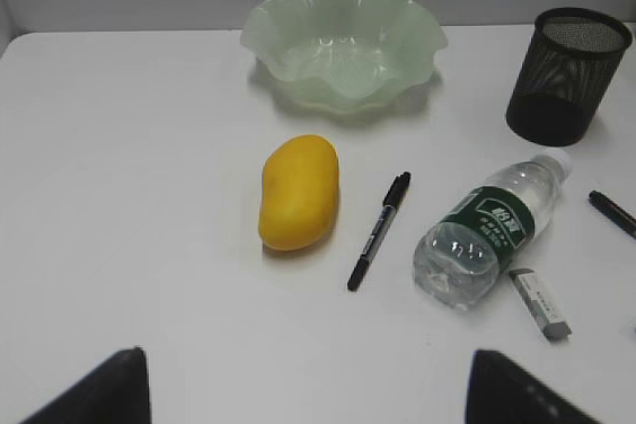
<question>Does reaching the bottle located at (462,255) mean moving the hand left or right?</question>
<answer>right</answer>
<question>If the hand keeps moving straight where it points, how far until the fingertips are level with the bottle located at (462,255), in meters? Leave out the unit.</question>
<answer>0.261</answer>
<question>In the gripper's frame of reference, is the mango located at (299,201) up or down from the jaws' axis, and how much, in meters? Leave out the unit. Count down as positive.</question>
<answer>0.050</answer>
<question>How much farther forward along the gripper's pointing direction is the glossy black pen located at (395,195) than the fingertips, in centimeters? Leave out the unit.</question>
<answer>36.3</answer>
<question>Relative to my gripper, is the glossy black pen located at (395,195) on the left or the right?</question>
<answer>right</answer>
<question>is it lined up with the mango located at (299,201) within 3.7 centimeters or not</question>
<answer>no</answer>
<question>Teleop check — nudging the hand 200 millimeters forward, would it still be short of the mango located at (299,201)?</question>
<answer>yes</answer>
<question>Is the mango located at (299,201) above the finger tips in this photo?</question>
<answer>yes</answer>
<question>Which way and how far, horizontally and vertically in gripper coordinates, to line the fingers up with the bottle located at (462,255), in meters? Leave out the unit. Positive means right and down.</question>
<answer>[0.115, 0.076]</answer>
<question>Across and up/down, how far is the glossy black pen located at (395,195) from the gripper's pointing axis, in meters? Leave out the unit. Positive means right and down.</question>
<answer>[0.083, 0.062]</answer>
